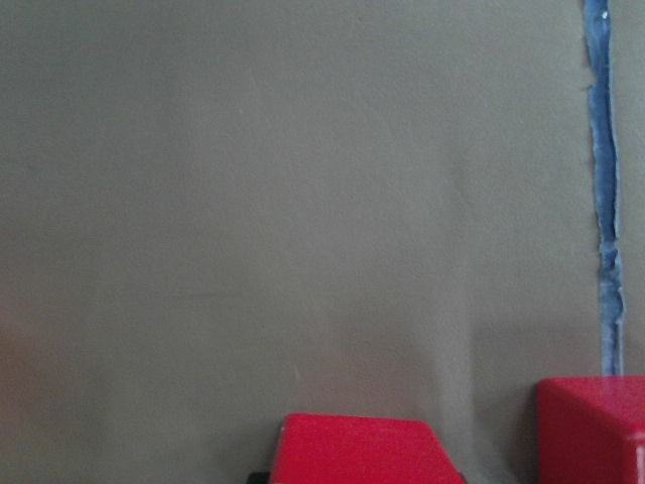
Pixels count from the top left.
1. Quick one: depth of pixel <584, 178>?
16.6 cm
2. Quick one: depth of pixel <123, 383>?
16.4 cm
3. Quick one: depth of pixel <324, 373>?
16.4 cm
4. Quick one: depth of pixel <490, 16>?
16.7 cm
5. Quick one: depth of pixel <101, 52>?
16.5 cm
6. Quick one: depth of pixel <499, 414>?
16.4 cm
